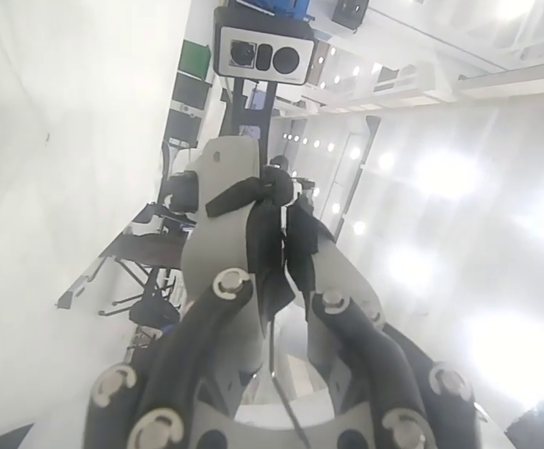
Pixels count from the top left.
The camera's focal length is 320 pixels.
sensor-to-surface at (473, 158) distance (m) = 4.65
farther item, the surface at (461, 309) vs the surface at (22, 98) = surface at (461, 309)
the surface at (411, 184) distance from lens (m) = 5.49
d_depth(the surface at (417, 239), the surface at (128, 433)) (m) = 5.09
